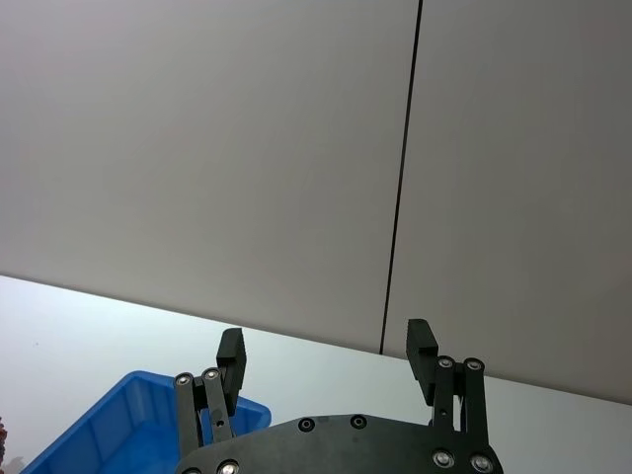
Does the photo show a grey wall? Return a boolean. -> True
